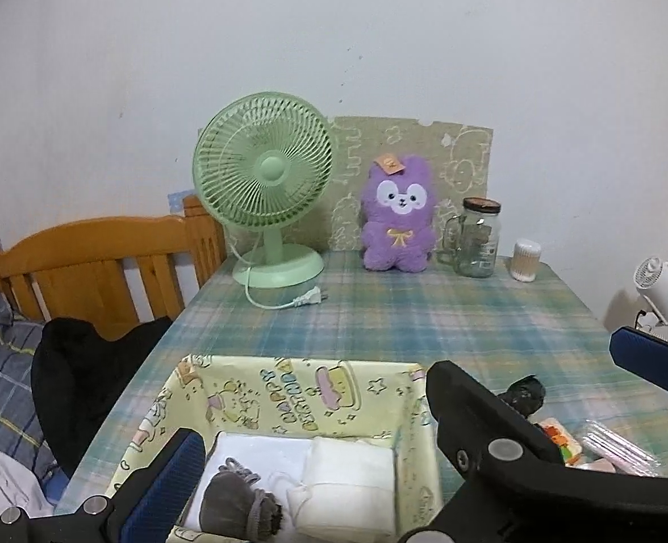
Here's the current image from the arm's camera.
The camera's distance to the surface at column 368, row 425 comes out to 26.8 centimeters.
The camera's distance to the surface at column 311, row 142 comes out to 49.4 centimeters.
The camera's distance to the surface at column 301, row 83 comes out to 60.9 centimeters.
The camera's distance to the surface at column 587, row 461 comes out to 23.7 centimeters.
